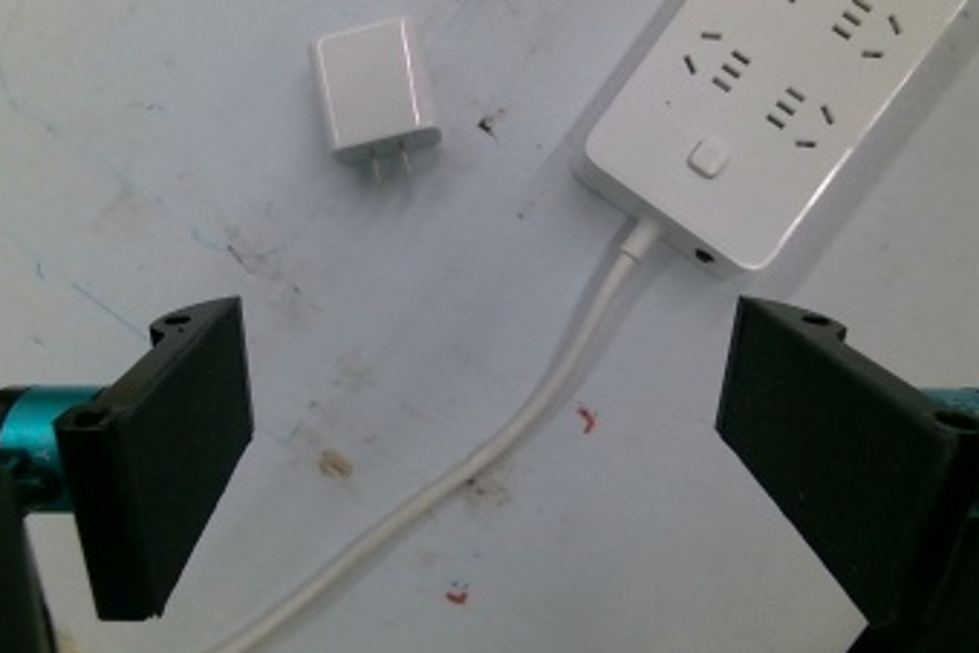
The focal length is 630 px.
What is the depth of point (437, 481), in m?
0.272
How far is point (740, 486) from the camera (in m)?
0.265
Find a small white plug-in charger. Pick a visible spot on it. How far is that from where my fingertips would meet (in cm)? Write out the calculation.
Where the fingertips would meet: at (484, 368), depth ≈ 11.4 cm
Small white plug-in charger: at (382, 119), depth ≈ 25.1 cm
Forward = object depth - fingertip depth = 25.1 - 11.4 = 13.7 cm
Right of the fingertips ≈ -2.9 cm
Down from the fingertips ≈ -9.0 cm
Distance = √(forward² + right² + down²) = √(13.7² + (-2.9)² + (-9.0)²) = 16.6 cm
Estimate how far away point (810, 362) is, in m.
0.087
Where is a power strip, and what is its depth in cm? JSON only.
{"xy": [775, 67], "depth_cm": 24.0}
